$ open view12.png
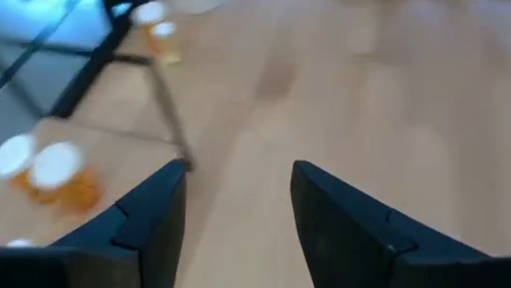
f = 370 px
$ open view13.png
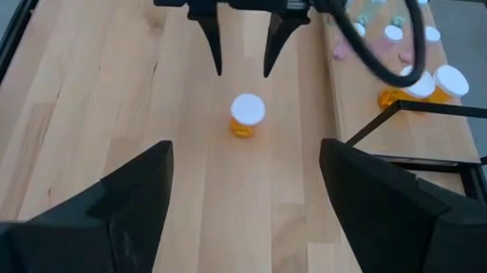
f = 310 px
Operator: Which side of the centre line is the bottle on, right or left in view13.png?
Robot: right
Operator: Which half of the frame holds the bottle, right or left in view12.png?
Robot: left
